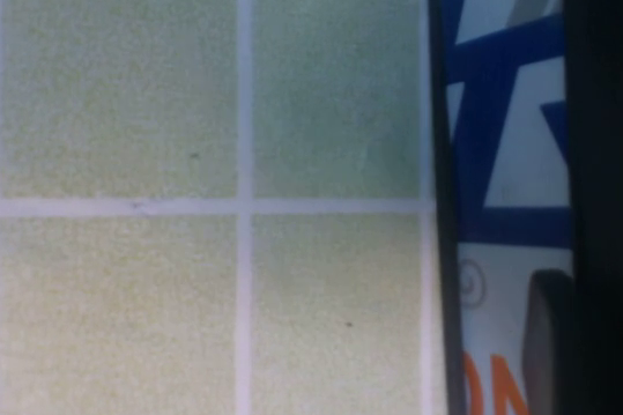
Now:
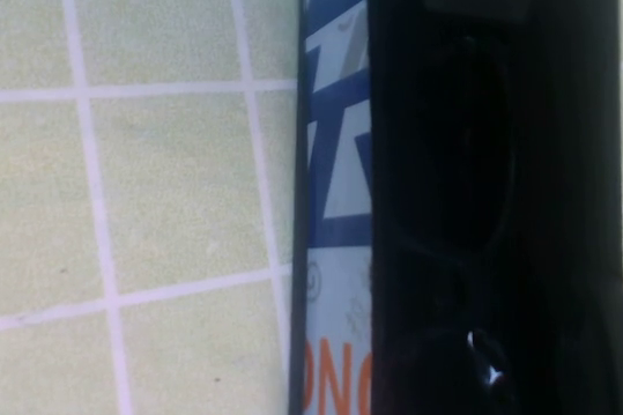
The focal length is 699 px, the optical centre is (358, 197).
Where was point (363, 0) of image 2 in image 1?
moved
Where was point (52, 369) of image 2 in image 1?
[165, 276]
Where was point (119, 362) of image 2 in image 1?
[243, 282]
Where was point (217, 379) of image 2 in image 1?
[349, 324]
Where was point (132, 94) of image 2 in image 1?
out of view
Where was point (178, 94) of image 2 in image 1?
out of view
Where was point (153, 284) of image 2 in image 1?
[292, 192]
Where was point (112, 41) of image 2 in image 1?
out of view
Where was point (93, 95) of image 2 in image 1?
out of view
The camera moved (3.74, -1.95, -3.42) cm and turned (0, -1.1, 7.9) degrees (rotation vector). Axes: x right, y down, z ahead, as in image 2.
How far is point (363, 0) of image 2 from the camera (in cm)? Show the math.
Same point in image 1: it moved, so can't triangulate
Depth by eye ≈ 15.2 cm
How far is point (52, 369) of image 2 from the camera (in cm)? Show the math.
Same point in image 1: (165, 276)
Lens distortion: small
Corrected for the turn = (165, 276) rotated by (0, 1.1, -7.9) degrees = (192, 300)
Disparity in x = 192 - 52 = 140 px
Pixels from centre = 192 - 358 = -166 px
Depth = (focal length * move right - pixels from centre * move ahead) / disparity = (699 * 3.74 - (-166) * (-3.42)) / 140 = (2614.26 - 567.72) / 140 = 2046.54 / 140 = 14.6 cm
